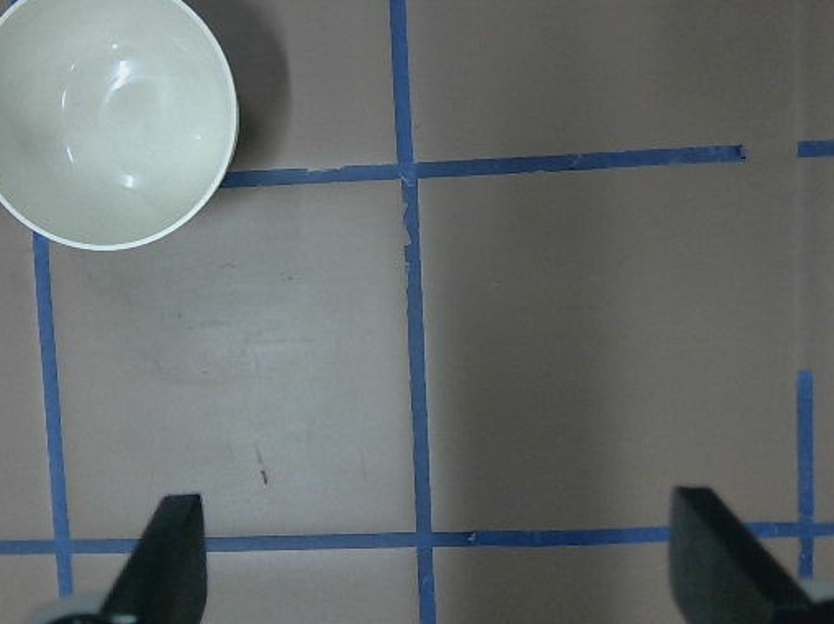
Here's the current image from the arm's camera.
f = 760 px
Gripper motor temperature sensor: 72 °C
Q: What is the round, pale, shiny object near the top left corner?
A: A white bowl
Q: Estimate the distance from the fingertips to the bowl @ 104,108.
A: About 0.389 m.
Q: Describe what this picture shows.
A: A robot gripper's two dark fingers are open above a brownish-grey surface marked with a grid of blue tape, with an empty white bowl at the top left.
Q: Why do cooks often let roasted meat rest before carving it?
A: Resting helps the meat keep more of its juices when it is cut.
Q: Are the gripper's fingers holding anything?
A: No, they are empty.
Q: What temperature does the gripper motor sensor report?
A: 72 °C
